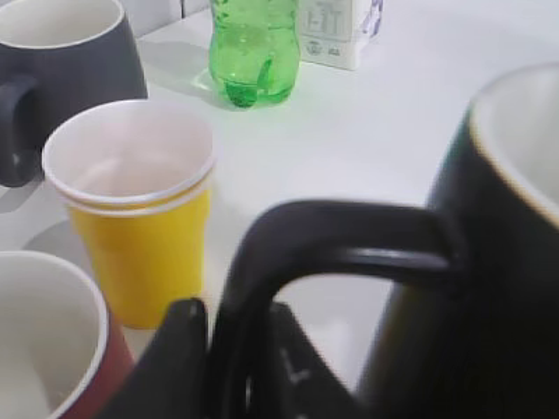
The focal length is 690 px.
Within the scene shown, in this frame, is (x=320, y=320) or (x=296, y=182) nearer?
(x=320, y=320)

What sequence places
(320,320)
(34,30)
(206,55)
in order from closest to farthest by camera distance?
1. (320,320)
2. (34,30)
3. (206,55)

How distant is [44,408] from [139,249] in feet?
0.224

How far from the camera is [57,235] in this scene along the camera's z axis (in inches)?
13.80

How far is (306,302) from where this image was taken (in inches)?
12.60

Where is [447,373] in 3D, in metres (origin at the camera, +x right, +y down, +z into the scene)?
(0.023, 0.022, 0.098)

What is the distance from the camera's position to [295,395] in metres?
0.087

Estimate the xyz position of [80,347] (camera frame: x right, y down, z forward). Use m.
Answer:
(-0.065, 0.045, 0.224)

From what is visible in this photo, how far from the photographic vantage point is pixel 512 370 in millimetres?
89

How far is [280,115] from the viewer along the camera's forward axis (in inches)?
17.29

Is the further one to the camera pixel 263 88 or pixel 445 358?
pixel 263 88

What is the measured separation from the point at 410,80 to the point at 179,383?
412 millimetres

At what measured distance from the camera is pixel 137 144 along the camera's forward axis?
29.5 centimetres

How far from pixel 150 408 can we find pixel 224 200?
0.960ft

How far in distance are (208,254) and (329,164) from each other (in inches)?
3.92

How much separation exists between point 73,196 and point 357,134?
216 millimetres

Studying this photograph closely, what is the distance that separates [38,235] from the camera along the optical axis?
13.83 inches

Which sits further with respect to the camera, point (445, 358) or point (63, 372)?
point (63, 372)

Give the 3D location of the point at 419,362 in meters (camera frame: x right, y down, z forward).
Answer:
(0.020, 0.022, 0.104)

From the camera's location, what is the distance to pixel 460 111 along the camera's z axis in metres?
0.444

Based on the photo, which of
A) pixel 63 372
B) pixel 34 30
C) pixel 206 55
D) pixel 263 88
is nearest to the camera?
pixel 63 372

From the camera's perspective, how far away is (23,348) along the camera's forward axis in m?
0.242
